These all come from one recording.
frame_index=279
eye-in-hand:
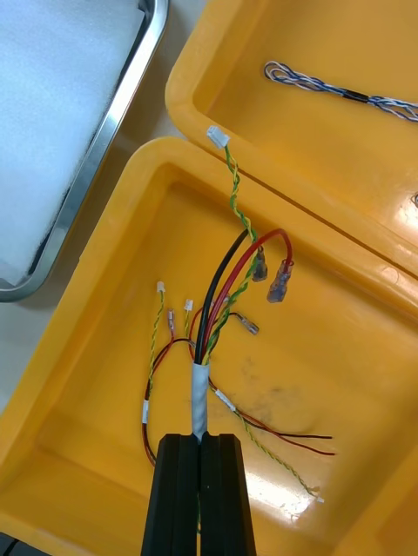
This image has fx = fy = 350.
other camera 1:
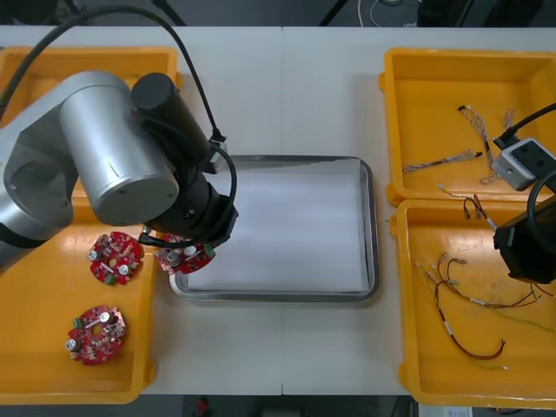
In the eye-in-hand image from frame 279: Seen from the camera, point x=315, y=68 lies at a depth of 24.5 cm.
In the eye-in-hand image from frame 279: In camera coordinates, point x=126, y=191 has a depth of 20.1 cm.
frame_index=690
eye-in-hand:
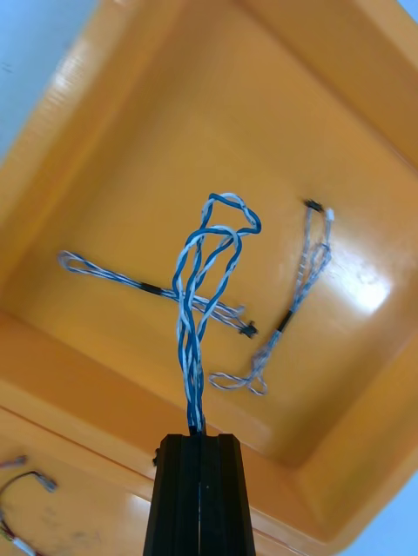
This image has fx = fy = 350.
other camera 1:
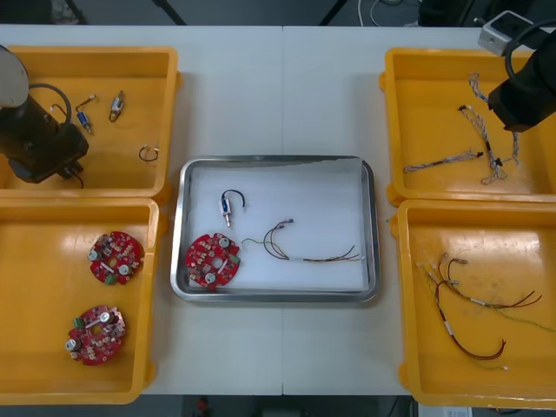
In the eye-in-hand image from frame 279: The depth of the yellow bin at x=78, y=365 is 29.1 cm.
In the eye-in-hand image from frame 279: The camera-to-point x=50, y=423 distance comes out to 30.2 cm.
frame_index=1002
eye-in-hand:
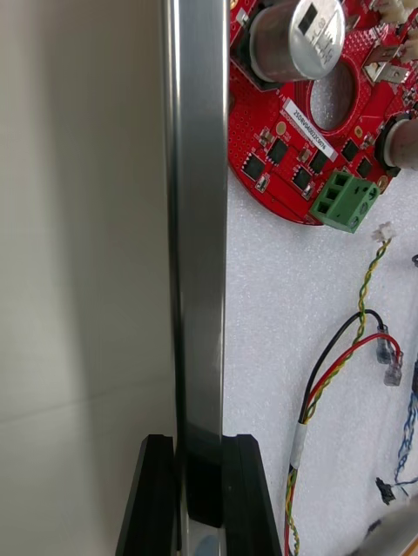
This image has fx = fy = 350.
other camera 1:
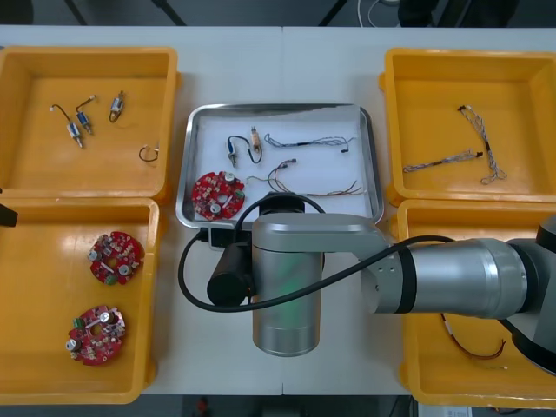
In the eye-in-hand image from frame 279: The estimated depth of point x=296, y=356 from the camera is 28.8 cm.
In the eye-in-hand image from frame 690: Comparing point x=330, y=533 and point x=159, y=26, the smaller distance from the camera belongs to point x=159, y=26.
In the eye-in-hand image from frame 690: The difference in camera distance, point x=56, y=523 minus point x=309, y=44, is 7.5 cm.
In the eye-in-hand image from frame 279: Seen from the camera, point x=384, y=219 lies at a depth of 26.6 cm.
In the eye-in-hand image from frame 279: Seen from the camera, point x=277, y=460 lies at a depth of 30.6 cm.
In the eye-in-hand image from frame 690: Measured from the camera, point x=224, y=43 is 22.9 cm away.
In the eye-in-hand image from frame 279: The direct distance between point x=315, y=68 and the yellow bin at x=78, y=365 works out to 29.7 cm.
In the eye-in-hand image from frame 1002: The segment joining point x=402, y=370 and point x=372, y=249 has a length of 11.0 cm.
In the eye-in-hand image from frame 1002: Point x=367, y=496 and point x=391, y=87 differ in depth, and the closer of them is point x=391, y=87.
